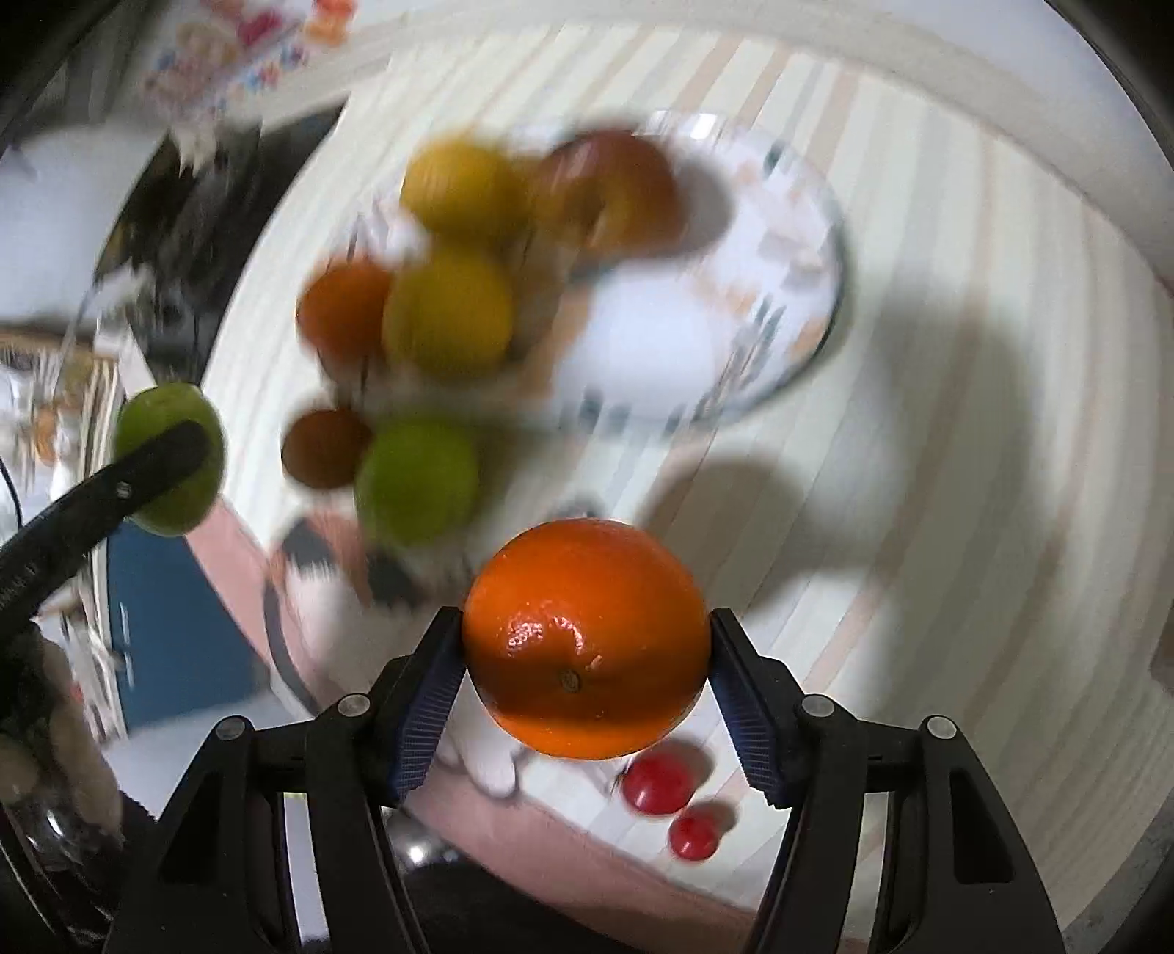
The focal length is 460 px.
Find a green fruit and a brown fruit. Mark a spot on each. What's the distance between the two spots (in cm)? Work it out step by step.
Green fruit: pixel (417, 472), depth ≈ 17.8 cm
Brown fruit: pixel (323, 445), depth ≈ 20.3 cm
Difference across the image ≈ 6.6 cm
Depth difference = 20.3 - 17.8 = 2.5 cm
Straight-line distance = √(difference across the image² + depth difference²) = √(6.6² + 2.5²) = 7.1 cm
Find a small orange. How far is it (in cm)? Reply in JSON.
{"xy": [585, 621], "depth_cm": 9.0}
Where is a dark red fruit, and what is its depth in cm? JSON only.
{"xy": [658, 783], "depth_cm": 16.1}
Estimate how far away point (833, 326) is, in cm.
16.2
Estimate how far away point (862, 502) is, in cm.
15.8
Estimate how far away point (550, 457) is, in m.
0.203
